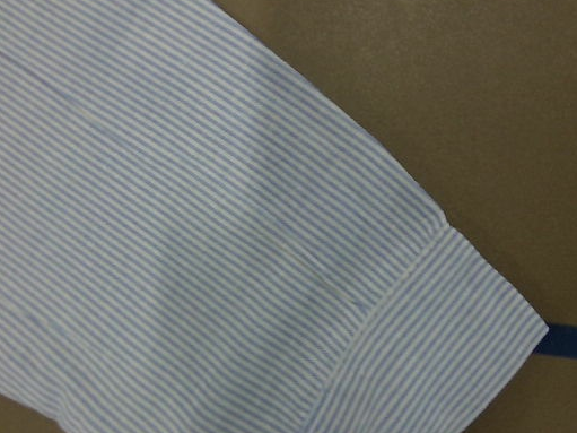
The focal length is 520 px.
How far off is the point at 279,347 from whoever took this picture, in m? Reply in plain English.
Relative to the camera, the point at 279,347 sits at a depth of 0.162 meters.
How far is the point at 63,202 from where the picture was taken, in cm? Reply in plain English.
Looking through the camera, the point at 63,202 is about 17.2 centimeters away.
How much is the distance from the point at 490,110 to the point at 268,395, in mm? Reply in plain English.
The straight-line distance between the point at 490,110 and the point at 268,395 is 111 millimeters.
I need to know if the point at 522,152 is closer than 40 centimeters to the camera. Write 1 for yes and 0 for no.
1
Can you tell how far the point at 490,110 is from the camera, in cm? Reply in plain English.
From the lens, the point at 490,110 is about 15.7 centimeters away.
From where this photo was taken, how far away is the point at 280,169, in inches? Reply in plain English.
The camera is separated from the point at 280,169 by 6.4 inches.
